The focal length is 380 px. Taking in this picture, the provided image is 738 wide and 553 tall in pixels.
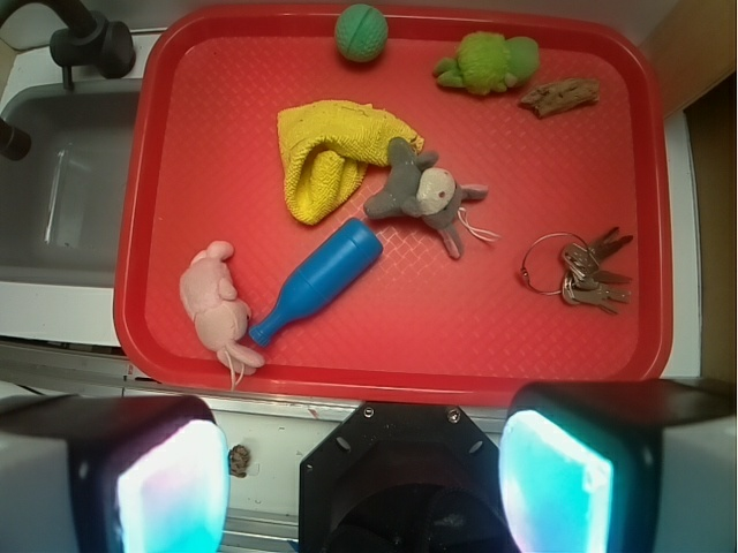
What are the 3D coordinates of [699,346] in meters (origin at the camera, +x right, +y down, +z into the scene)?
(0.286, 0.053, 0.286)

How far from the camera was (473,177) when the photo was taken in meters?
0.298

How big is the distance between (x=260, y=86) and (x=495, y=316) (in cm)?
26.8

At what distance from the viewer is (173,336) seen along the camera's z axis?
300 mm

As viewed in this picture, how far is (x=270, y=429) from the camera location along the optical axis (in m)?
0.294

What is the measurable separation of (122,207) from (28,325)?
13.6 centimetres

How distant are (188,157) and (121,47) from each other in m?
0.125

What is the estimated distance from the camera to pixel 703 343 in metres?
0.285

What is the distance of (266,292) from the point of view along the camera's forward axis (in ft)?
0.977

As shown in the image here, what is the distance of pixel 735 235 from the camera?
10.35 inches

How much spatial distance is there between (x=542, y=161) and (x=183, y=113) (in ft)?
0.987

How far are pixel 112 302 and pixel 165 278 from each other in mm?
57

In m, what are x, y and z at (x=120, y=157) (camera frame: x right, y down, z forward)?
(-0.205, -0.111, 0.328)

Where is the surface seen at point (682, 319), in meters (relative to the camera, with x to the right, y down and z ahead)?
(0.269, 0.031, 0.288)

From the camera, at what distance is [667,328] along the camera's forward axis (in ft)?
0.890

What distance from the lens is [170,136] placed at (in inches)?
12.41

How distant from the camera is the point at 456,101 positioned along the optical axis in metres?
0.305
